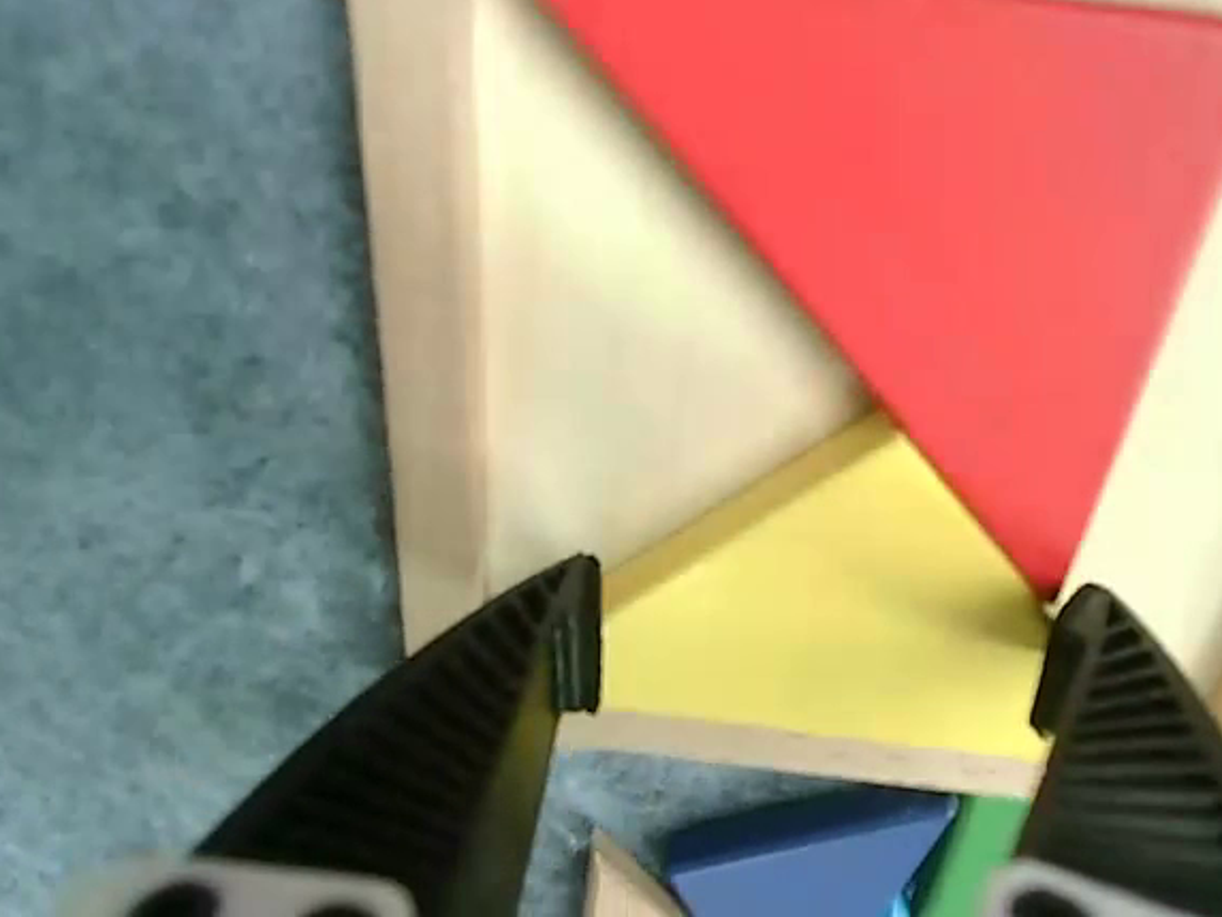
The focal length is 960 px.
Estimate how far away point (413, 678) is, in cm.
9.5
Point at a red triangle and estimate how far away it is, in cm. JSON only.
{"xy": [975, 174], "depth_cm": 9.5}
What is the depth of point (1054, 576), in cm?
11.6
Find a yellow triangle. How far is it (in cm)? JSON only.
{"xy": [838, 605], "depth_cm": 12.0}
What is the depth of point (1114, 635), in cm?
10.2
